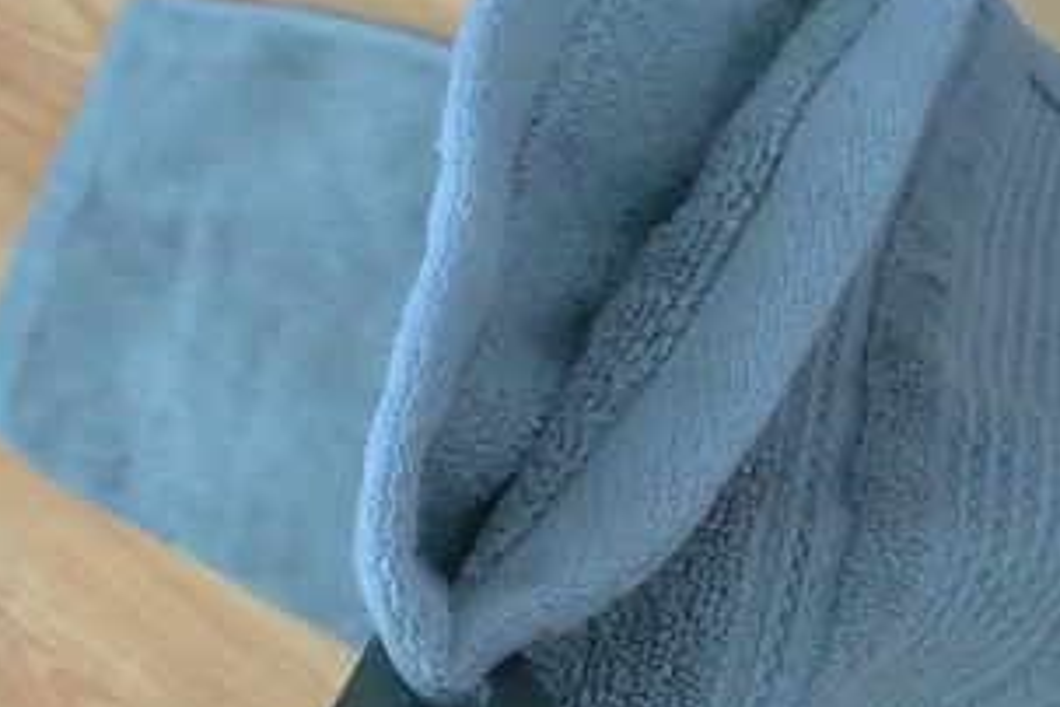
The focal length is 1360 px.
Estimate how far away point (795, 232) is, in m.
0.14
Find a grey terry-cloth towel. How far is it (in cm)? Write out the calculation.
Position in the image: (183, 348)
Edge pixels: (165, 541), (244, 4)
Size in pixels = sqrt((244 - 165)**2 + (541 - 4)**2) = 543 px
Physical size ~ 17.7 cm
Depth = focal length * physical size / size in pixels = 1360 * 17.7 / 543 = 44.3 cm
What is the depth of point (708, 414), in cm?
13.5
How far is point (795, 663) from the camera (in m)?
0.17
